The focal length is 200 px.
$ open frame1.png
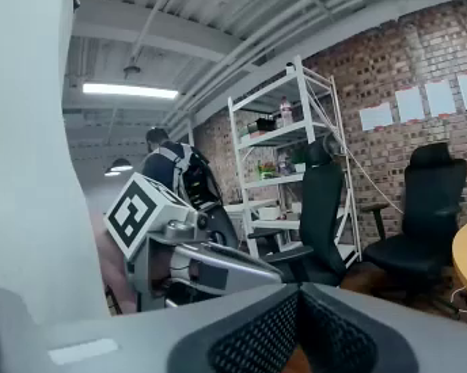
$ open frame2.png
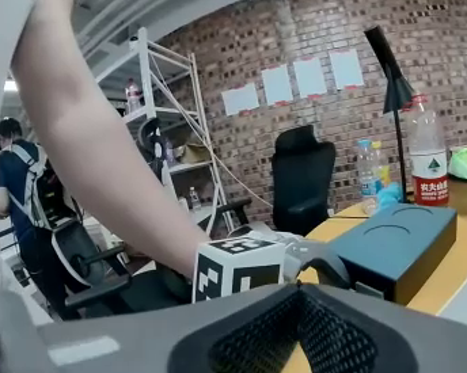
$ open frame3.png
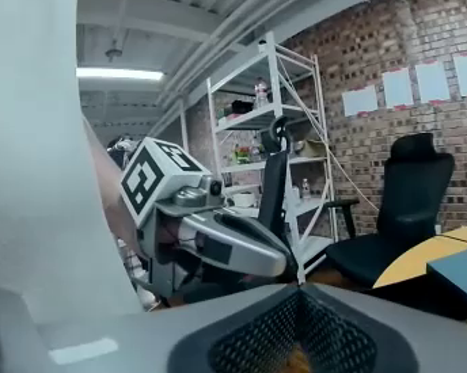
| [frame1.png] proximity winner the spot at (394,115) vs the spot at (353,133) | the spot at (394,115) |
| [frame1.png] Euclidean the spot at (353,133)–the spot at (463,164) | 1.02 meters |
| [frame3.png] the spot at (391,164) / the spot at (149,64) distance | 3.70 meters |
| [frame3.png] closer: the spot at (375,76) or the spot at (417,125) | the spot at (417,125) |
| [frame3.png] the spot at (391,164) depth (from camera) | 1.04 meters |
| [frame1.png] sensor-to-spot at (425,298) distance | 0.84 meters |
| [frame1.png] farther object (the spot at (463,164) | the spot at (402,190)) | the spot at (402,190) |
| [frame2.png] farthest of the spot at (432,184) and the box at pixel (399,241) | the spot at (432,184) |
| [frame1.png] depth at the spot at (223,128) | 3.29 meters |
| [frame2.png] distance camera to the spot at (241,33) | 1.46 meters |
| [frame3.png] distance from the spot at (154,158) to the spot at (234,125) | 1.65 meters |
